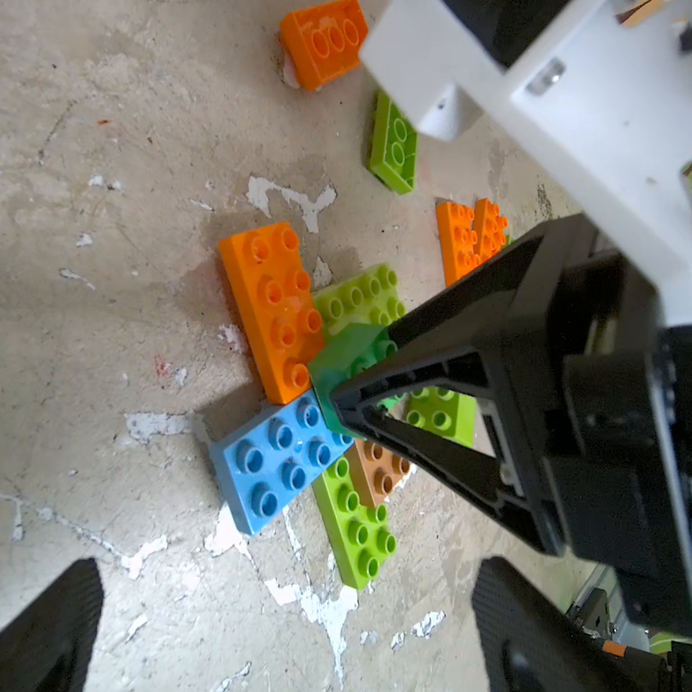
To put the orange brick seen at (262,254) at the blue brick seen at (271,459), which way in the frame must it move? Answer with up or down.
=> Down.
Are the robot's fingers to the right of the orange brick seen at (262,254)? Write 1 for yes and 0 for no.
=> 1
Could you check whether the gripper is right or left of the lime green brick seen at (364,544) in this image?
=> Left.
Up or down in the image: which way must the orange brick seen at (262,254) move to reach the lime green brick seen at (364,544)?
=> Down.
